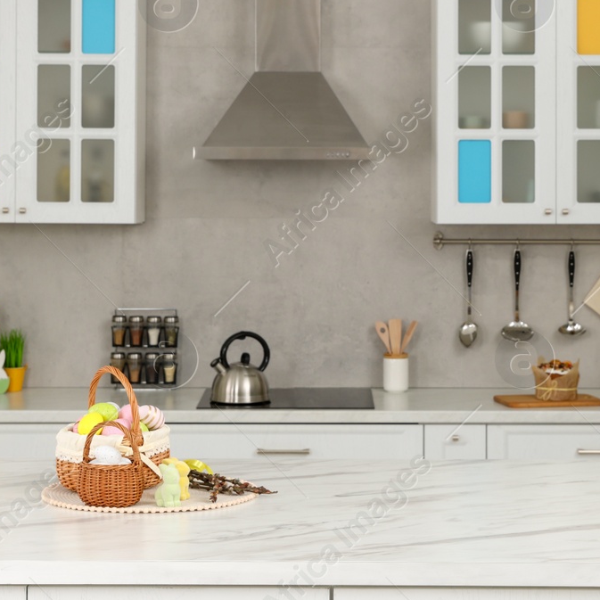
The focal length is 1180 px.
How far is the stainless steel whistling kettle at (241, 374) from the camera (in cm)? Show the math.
Edge pixels: (241, 331), (241, 406)
Real span ≈ 25.1 cm
Span in pixels = 406 − 331 = 75 px
Distance = focal length × real span ÷ span in pixels = 1180 × 25.1 ÷ 75 = 394.9 cm
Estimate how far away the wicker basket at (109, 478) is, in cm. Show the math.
Edge pixels: (120, 369), (84, 502)
Real span ≈ 26.9 cm
Span in pixels = √((120 − 84)² + (502 − 369)²) = 138 px
Distance = focal length × real span ÷ span in pixels = 1180 × 26.9 ÷ 138 = 230.0 cm
